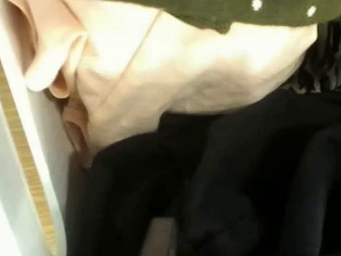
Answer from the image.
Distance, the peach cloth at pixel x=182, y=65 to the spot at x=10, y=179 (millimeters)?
Approximately 84 millimeters

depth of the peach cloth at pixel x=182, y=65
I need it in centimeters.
Approximately 20.9 centimeters

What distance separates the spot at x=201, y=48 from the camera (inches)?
Approximately 8.0 inches

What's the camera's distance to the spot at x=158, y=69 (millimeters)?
Approximately 210 millimeters

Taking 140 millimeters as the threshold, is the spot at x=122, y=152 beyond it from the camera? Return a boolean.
True

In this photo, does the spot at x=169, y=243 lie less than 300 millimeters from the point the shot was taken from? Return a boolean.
True

